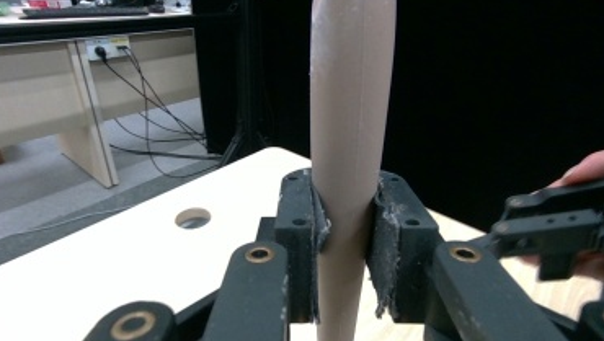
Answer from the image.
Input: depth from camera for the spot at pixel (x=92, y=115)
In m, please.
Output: 1.354
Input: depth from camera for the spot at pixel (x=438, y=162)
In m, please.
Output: 1.052
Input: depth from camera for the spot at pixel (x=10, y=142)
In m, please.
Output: 1.199
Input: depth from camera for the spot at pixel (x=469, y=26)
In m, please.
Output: 0.871
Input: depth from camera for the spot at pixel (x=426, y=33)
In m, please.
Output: 0.939
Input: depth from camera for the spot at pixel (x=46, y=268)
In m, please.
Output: 0.390
